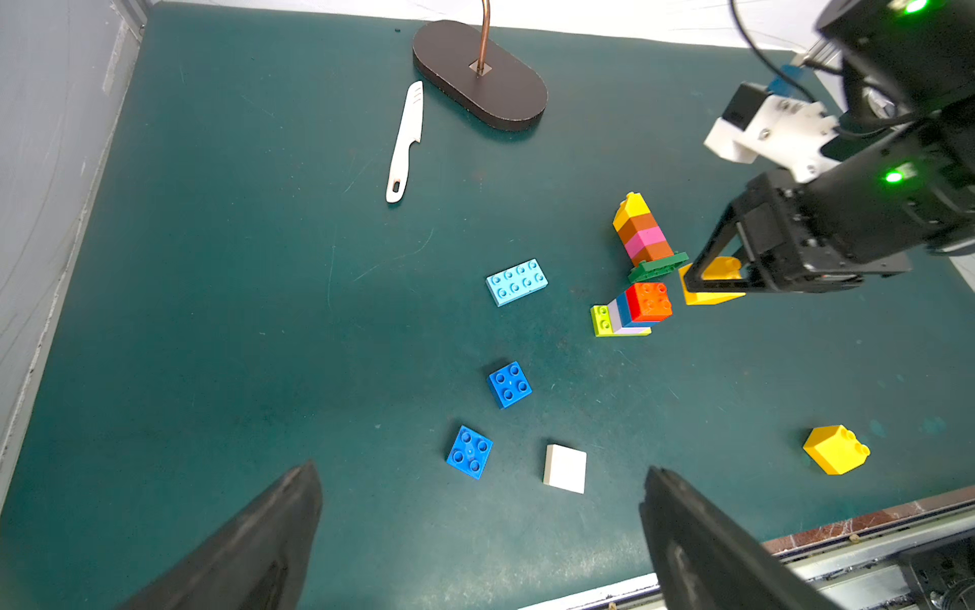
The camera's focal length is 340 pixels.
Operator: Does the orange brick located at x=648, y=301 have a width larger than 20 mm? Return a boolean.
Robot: True
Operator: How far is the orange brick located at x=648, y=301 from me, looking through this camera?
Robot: About 327 mm.
